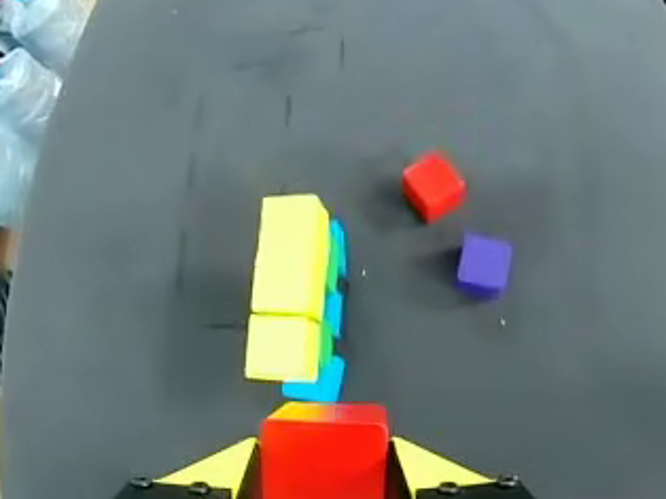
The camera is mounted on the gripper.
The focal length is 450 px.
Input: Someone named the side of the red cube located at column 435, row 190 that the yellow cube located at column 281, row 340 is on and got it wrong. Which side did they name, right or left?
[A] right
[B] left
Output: A
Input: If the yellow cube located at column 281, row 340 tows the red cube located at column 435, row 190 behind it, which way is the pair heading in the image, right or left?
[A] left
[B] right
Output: A
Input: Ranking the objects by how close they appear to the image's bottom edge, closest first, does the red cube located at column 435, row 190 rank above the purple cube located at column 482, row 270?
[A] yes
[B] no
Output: B
